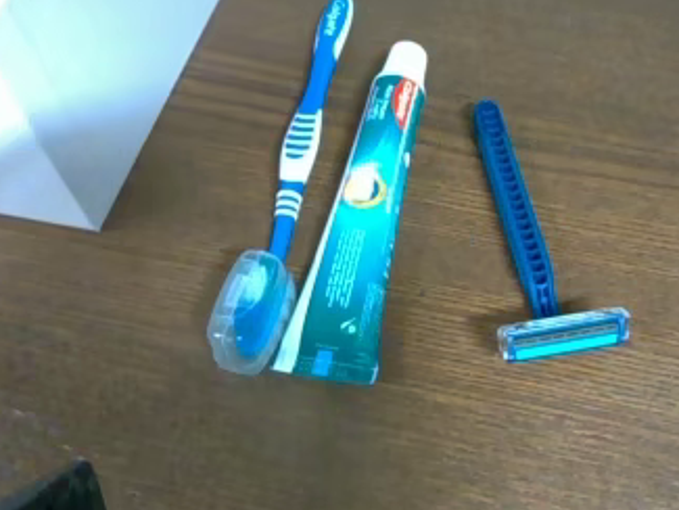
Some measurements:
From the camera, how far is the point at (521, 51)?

That's 11.9 in.

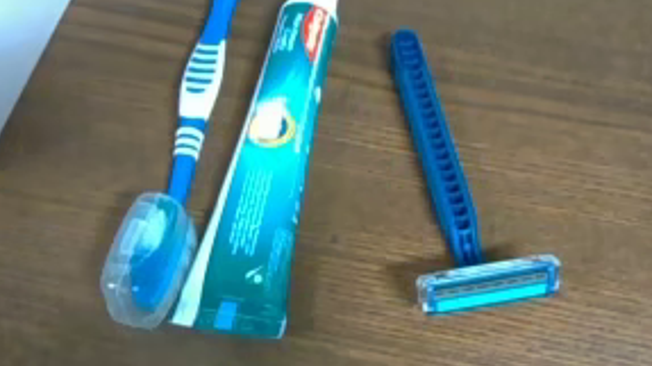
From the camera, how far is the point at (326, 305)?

That's 9.0 in.

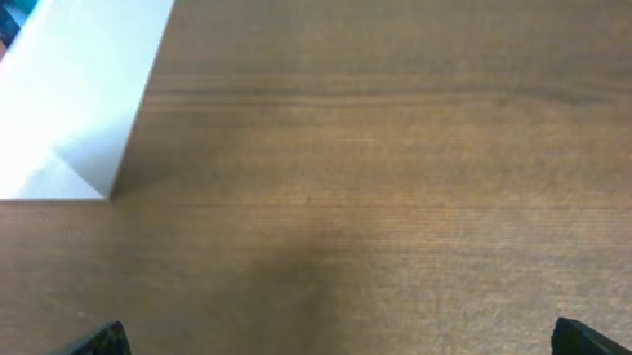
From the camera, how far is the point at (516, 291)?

That's 7.8 in.

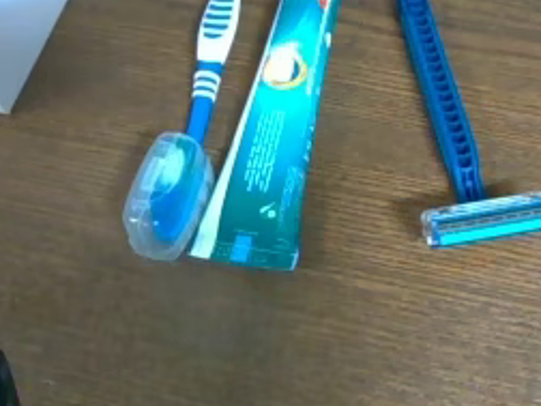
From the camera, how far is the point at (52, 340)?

That's 8.7 in.

